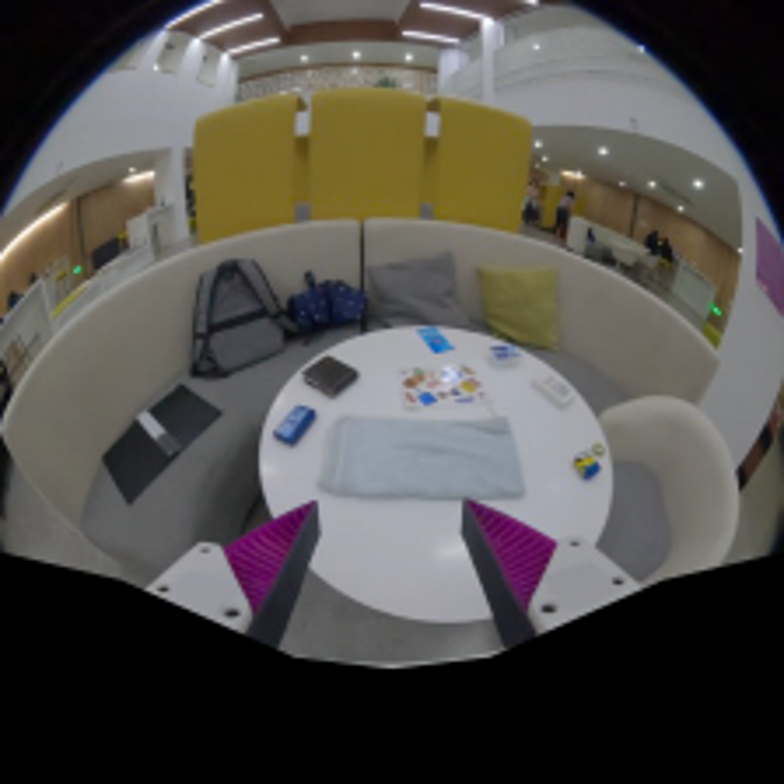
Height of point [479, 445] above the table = 1.7 centimeters
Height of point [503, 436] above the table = 1.7 centimeters
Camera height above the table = 50.1 centimeters
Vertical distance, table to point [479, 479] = 1.7 centimeters
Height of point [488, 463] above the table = 1.7 centimeters
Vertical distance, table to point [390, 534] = 0.0 centimeters
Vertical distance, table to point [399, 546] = 0.0 centimeters
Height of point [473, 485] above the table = 1.6 centimeters
